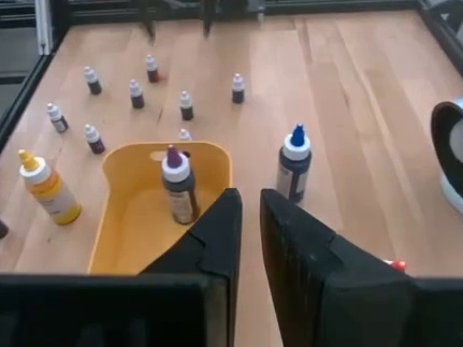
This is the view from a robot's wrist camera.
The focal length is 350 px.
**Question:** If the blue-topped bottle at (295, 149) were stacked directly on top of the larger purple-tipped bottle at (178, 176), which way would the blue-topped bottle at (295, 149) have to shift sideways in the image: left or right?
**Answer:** Left

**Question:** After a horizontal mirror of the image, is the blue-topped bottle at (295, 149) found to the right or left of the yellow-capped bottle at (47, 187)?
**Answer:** Left

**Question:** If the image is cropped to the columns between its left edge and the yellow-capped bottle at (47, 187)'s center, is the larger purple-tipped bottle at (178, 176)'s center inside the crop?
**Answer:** No

